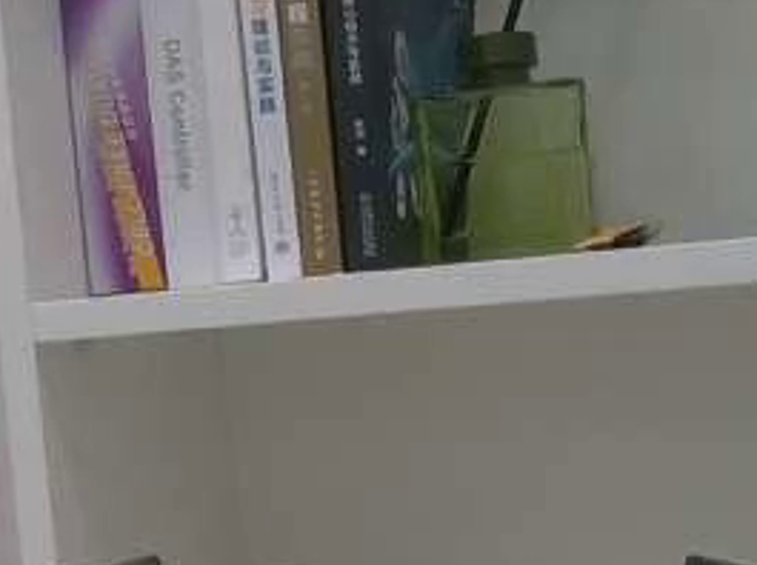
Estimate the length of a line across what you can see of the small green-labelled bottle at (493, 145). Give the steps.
Real size ≈ 8.6 cm
Edges: (420, 150), (588, 140)
Size in pixels = √((588 - 420)² + (150 - 140)²) = 168 px
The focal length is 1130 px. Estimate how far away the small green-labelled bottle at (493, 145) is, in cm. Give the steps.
Depth = focal length · real size / size in pixels = 1130 · 8.6 / 168 = 57.8 cm
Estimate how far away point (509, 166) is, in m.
0.57
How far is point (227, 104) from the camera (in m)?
0.54
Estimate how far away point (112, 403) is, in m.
0.59
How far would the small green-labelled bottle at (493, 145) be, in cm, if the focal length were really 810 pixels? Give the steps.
Depth = focal length · real size / size in pixels = 810 · 8.6 / 168 = 41.5 cm
